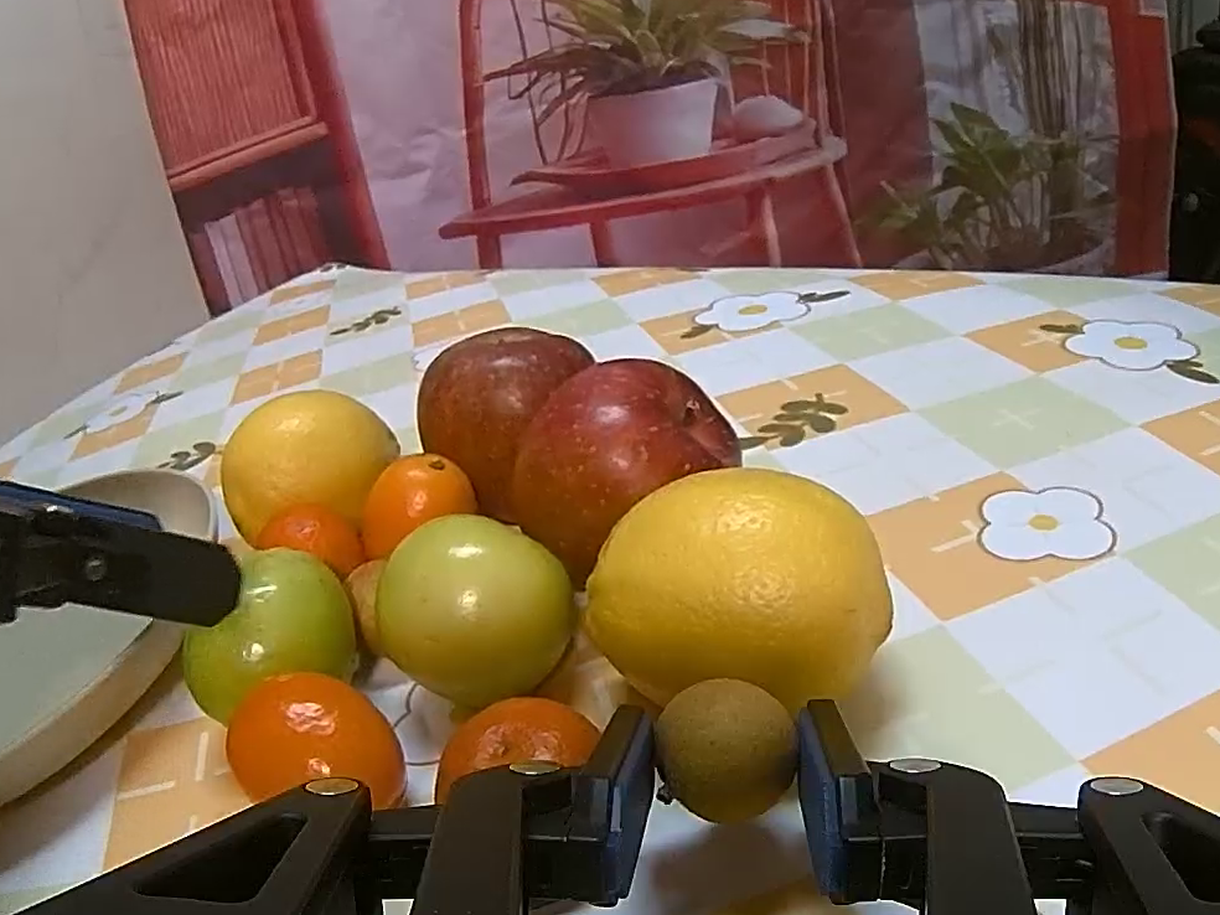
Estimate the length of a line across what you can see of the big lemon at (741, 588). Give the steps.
Real size ≈ 6.2 cm
Endpoints: (591, 581), (889, 595)
Size in pixels = √((889 - 591)² + (595 - 581)²) = 298 px
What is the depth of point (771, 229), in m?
1.033
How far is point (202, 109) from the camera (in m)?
0.769
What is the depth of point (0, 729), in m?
0.227
